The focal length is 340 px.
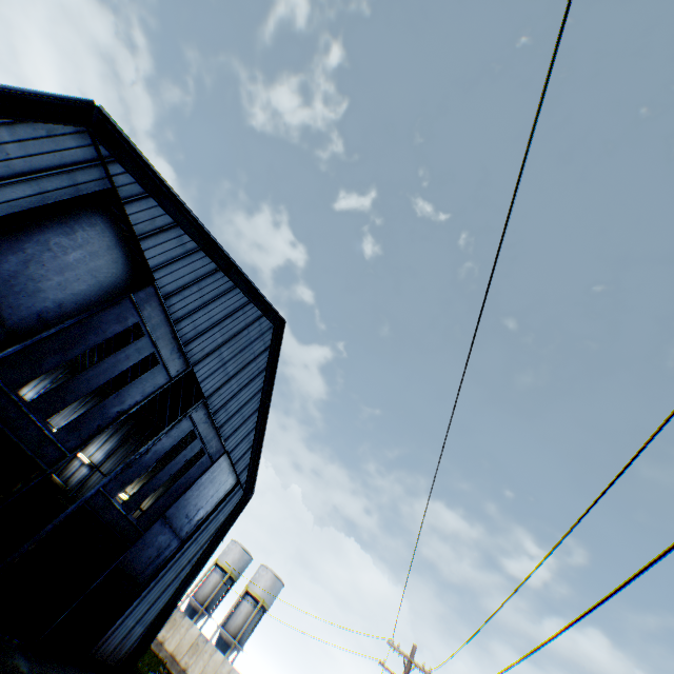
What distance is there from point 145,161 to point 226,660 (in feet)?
145

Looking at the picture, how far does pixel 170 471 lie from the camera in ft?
55.5

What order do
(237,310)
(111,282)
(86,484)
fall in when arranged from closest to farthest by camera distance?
1. (111,282)
2. (237,310)
3. (86,484)

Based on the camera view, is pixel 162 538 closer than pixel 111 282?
No

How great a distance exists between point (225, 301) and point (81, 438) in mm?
7987

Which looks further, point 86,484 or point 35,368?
point 86,484

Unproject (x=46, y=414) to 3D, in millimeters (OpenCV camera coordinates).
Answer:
(-9793, 2613, 11375)

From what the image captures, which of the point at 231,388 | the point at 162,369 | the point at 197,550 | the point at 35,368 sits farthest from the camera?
the point at 197,550

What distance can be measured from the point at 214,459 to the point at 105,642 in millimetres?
9958

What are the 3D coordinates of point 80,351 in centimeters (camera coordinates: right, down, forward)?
(-885, 49, 1163)

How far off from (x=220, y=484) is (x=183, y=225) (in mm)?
15707

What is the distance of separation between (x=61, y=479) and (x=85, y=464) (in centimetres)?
195

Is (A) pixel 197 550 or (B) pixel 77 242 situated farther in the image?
(A) pixel 197 550

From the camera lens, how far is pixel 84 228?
11.1 meters

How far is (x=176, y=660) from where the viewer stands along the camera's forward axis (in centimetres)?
3362

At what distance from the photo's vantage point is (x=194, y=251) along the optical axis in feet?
46.9

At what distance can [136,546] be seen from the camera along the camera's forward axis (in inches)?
662

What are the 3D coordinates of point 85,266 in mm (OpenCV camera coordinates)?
(-8594, -2396, 11531)

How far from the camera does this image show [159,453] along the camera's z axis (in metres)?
16.0

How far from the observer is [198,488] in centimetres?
1941

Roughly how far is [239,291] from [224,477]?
12.1m

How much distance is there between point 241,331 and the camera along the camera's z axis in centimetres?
1830

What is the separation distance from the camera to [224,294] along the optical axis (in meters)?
16.5
